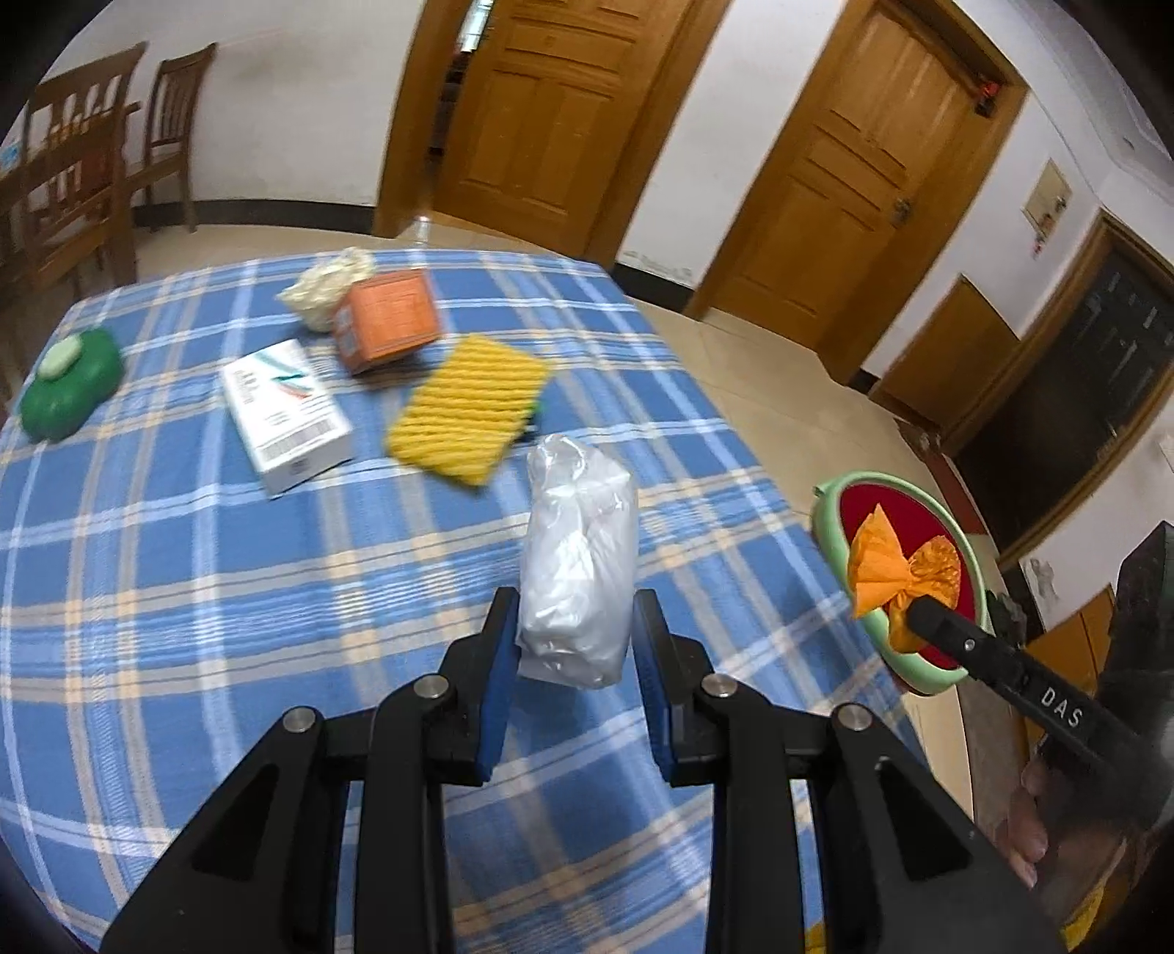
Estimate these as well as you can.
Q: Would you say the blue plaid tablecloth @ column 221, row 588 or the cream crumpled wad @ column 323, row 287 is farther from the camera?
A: cream crumpled wad
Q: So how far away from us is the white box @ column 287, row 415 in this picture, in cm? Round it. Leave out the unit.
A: 18
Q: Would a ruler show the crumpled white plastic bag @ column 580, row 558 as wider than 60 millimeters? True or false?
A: false
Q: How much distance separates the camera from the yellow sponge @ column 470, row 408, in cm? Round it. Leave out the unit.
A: 22
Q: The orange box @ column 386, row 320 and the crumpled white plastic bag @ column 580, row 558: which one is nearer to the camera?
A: crumpled white plastic bag
